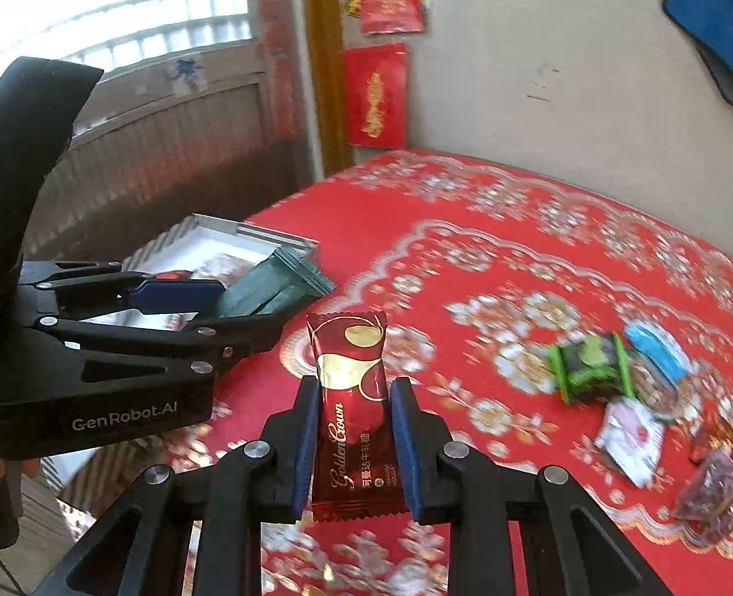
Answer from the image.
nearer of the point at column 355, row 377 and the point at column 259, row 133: The point at column 355, row 377
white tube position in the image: Not in view
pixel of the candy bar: column 353, row 416
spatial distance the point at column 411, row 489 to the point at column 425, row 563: 0.125 metres
